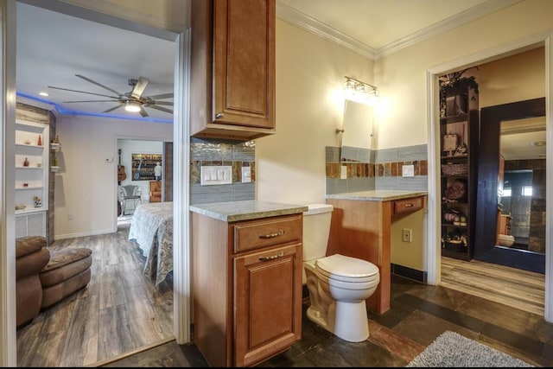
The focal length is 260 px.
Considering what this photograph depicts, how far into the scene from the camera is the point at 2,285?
4.02 feet

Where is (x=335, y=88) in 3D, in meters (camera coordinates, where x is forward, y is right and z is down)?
(2.50, 0.58, -0.94)

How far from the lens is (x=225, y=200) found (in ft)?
5.98

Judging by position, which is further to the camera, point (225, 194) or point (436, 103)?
point (436, 103)

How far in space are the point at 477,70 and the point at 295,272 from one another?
3.59 m

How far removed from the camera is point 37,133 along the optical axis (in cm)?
408

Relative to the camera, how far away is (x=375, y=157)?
2906 millimetres

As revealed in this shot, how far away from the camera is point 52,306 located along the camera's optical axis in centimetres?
214

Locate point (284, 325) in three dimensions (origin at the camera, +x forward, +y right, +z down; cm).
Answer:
(145, 5, 80)

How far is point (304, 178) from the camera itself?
2.29 m

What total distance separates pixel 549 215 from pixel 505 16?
1.57 metres

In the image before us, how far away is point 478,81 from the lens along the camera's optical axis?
3234mm

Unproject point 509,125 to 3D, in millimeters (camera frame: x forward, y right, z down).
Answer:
(2984, 2716, -685)

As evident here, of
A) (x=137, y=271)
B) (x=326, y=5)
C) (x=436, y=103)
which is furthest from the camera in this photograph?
(x=137, y=271)

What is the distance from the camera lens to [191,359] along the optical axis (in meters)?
1.52

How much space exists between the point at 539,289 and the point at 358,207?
1884 mm

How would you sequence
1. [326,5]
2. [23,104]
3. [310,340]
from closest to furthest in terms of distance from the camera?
[310,340] → [326,5] → [23,104]

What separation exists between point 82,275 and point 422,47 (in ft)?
13.0

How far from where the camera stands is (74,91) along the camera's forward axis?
3.25 m

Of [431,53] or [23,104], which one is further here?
[23,104]

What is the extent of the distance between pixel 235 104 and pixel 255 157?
557 mm

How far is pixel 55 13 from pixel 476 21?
339 centimetres
